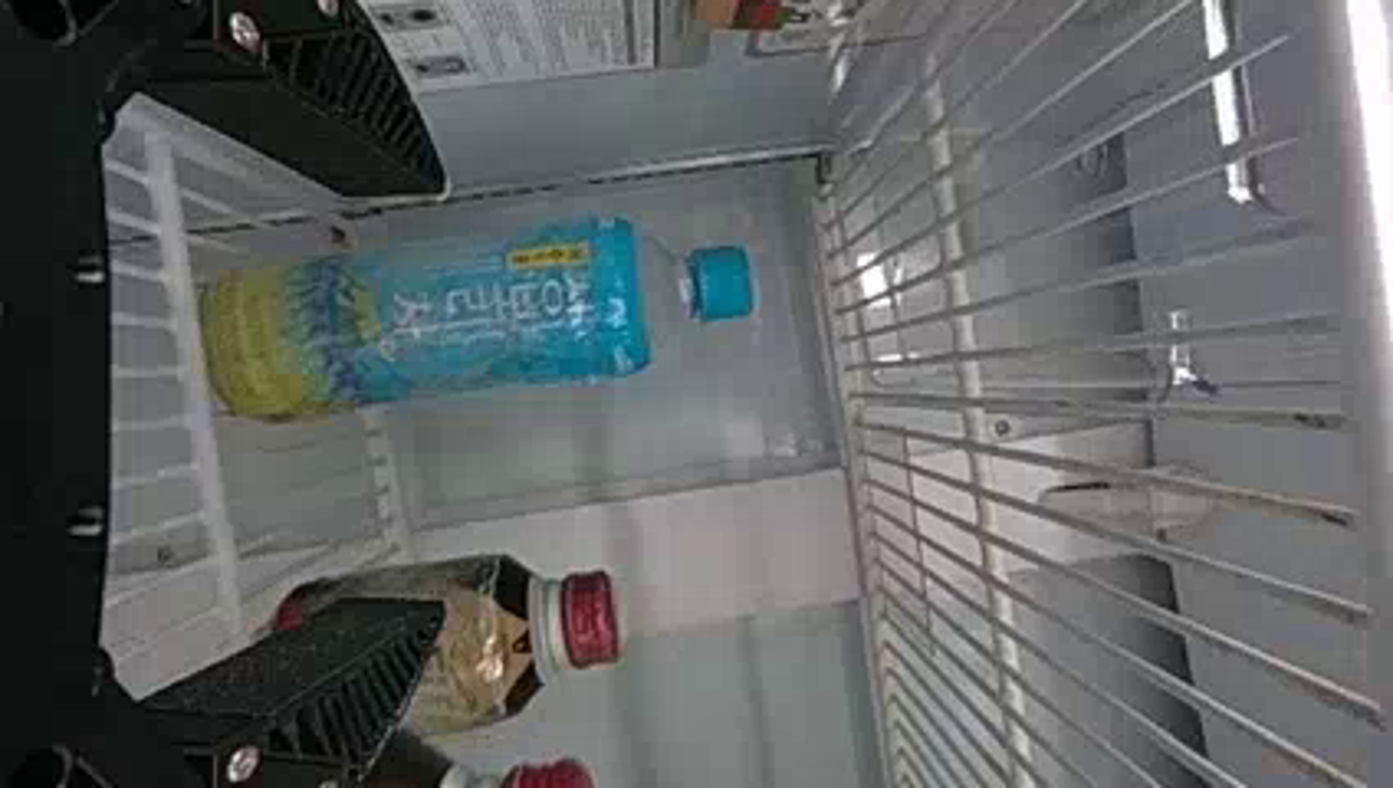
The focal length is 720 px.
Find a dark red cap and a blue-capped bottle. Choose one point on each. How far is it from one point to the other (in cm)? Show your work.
Dark red cap: pixel (586, 592), depth ≈ 28.5 cm
Blue-capped bottle: pixel (392, 323), depth ≈ 25.9 cm
Difference in the image plane ≈ 12.4 cm
Depth difference = 28.5 − 25.9 = 2.6 cm
Straight-line distance = √(difference in the image plane² + depth difference²) = √(12.4² + 2.6²) = 12.7 cm
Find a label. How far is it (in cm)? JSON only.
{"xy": [461, 41], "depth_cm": 24.3}
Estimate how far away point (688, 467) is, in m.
0.448
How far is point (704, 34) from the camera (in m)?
0.261
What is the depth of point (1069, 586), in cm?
46.0
